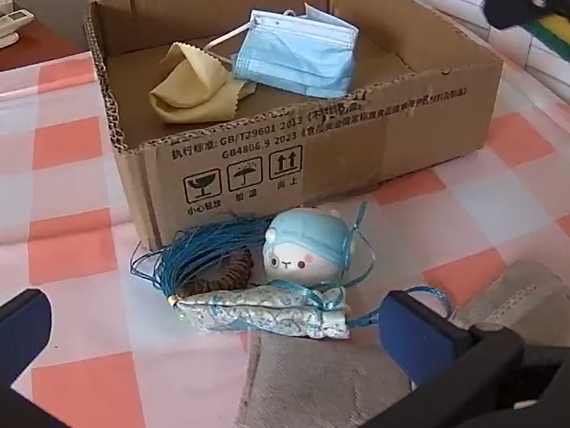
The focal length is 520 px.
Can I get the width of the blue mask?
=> 5.8 cm
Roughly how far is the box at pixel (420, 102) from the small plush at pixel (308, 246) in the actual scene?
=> 12.0 cm
